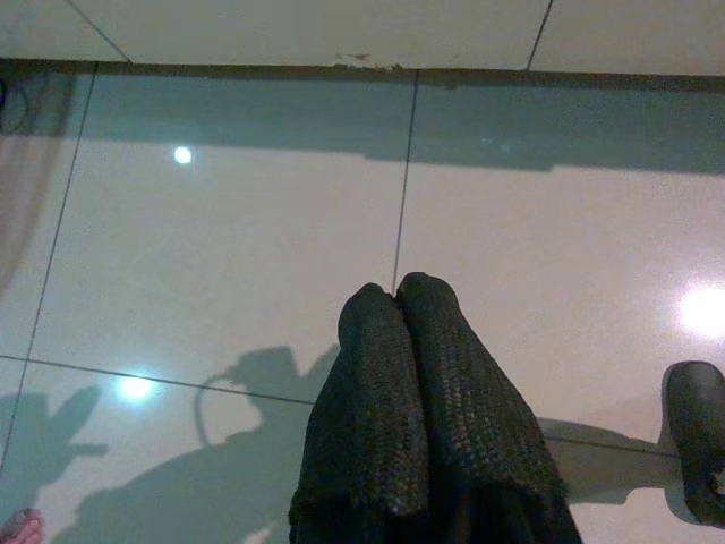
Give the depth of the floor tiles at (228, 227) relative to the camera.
698 millimetres
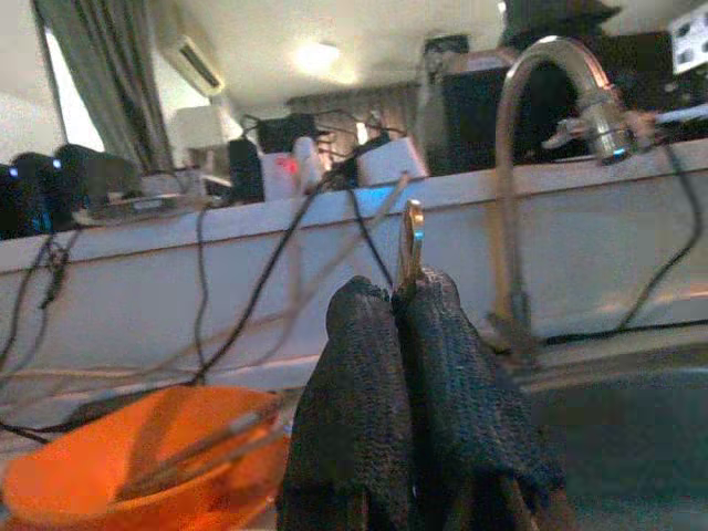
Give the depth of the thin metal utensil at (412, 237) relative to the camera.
89 millimetres
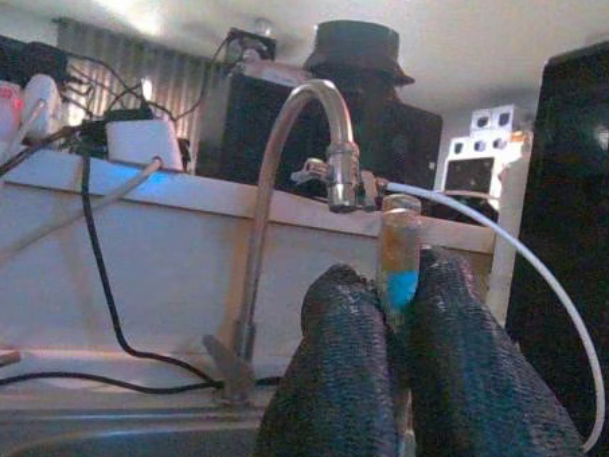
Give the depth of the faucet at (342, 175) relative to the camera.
408 millimetres
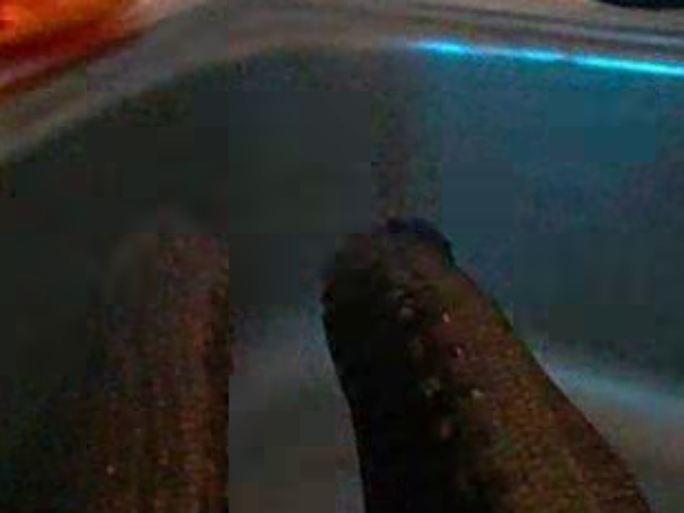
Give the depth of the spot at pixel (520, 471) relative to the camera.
67 millimetres
